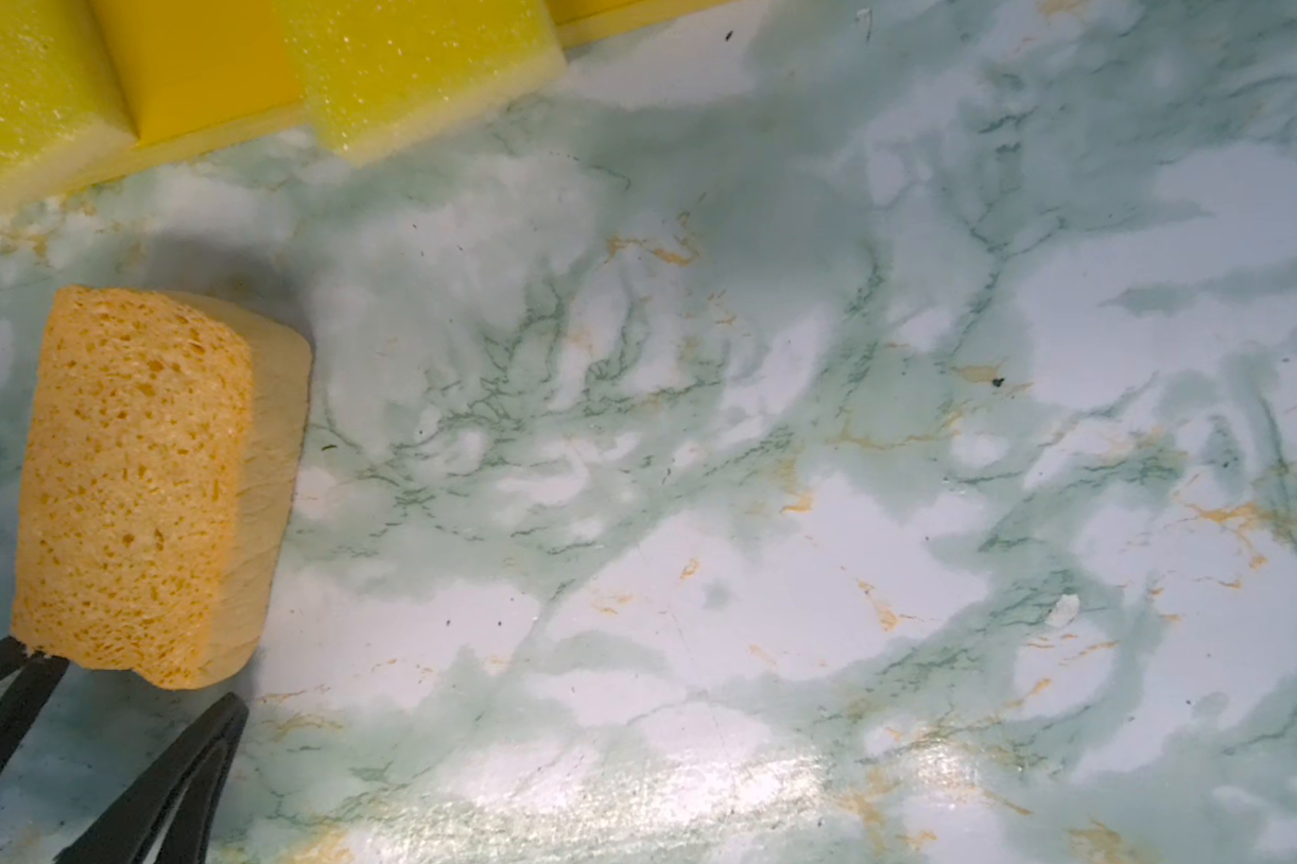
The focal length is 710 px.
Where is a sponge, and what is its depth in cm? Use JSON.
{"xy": [168, 414], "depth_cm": 21.2}
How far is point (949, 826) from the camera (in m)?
0.23
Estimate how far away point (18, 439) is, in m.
0.25
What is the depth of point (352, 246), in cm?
23.0
